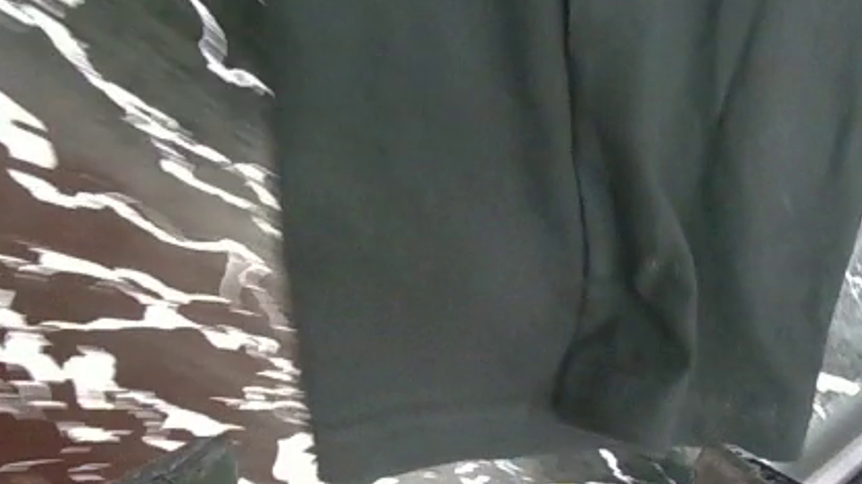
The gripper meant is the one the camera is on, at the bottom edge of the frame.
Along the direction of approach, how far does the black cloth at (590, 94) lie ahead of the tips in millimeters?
To be level with the black cloth, the gripper must still advance 135 mm.
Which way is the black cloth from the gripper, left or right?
To grasp the black cloth, the jaws have to slide right.
